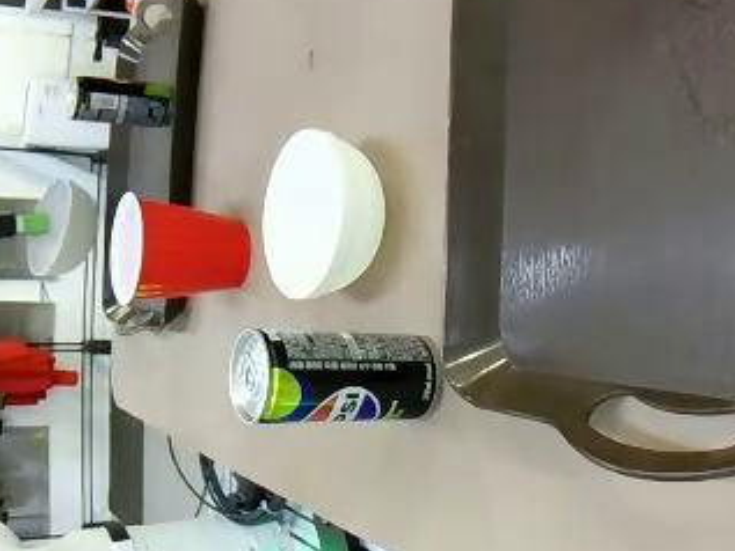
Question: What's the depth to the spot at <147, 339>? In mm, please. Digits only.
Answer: 1001

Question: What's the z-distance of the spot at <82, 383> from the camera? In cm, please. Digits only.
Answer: 401.0

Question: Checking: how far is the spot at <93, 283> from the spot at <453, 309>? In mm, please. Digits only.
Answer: 3809

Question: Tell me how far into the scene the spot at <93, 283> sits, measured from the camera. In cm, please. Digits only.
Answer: 399.3

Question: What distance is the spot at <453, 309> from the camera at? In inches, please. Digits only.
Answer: 17.6

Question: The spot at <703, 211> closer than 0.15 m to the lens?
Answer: no

